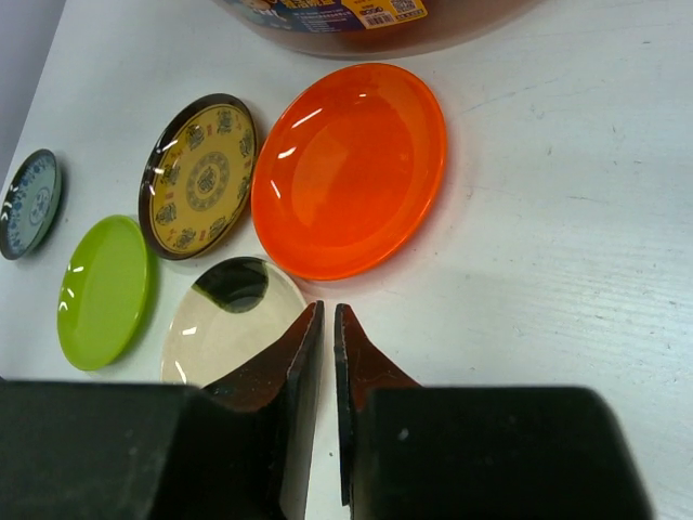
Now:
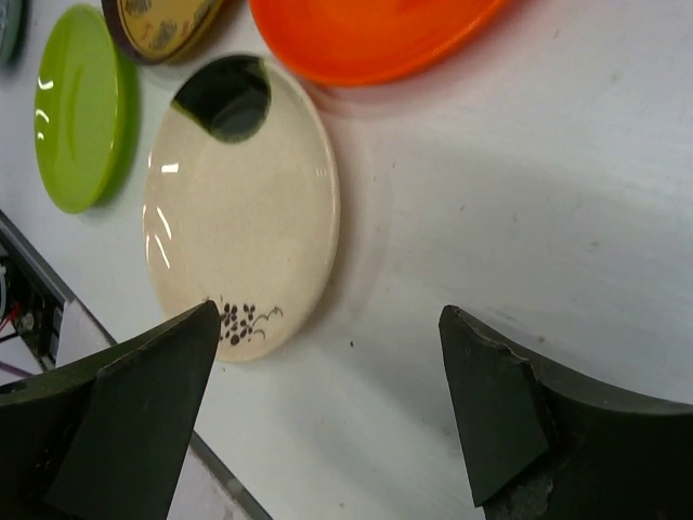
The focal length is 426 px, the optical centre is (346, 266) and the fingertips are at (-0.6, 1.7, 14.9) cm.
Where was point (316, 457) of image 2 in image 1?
out of view
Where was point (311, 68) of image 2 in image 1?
[298, 269]
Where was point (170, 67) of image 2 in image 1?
[188, 260]
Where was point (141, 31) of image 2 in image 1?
[167, 235]
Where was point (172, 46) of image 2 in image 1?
[194, 247]
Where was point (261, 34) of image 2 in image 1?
[263, 246]
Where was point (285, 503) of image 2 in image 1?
out of view
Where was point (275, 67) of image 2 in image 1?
[272, 266]
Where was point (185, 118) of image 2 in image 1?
[202, 296]
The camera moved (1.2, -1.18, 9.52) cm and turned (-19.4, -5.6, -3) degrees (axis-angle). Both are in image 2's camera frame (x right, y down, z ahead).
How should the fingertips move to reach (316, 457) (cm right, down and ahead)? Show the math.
Match in image 1: out of view, so can't triangulate
Depth by eye ≈ 20.0 cm
Right of the camera = (x − centre x) × depth ÷ focal length = (316 − 346) × 20.0 ÷ 426 = -1.4 cm
Down from the camera = (y − centre y) × depth ÷ focal length = (457 − 266) × 20.0 ÷ 426 = 9.0 cm
From the fingertips = (right, down, depth) − fingertips = (-1.4, 9.0, 20.0) − (-0.6, 1.7, 14.9) = (-0.8, 7.3, 5.1) cm
Between the fingers? no
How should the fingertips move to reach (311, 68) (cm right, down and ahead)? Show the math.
Match in image 1: (298, 269)
Lens distortion: small
Without the rotation = (298, 269) rotated by (19.4, 5.6, 3) degrees = (343, 118)
Shift in y = 118 − 68 = 50 px
Pixels from centre = 118 − 266 = -148 px
Depth = (focal length × move down − pixels from centre × move ahead) ÷ shift = (426 × (-1.18) − (-148) × 9.52) ÷ 50 = (-502.68 − (-1408.96)) ÷ 50 = 906.28 ÷ 50 = 18.1 cm
Right of the camera = (x − centre x) × depth ÷ focal length = (311 − 346) × 18.1 ÷ 426 = -1.5 cm
Down from the camera = (y − centre y) × depth ÷ focal length = (68 − 266) × 18.1 ÷ 426 = -8.4 cm
From the fingertips = (right, down, depth) − fingertips = (-1.5, -8.4, 18.1) − (-0.6, 1.7, 14.9) = (-0.9, -10.1, 3.2) cm
Between the fingers? no
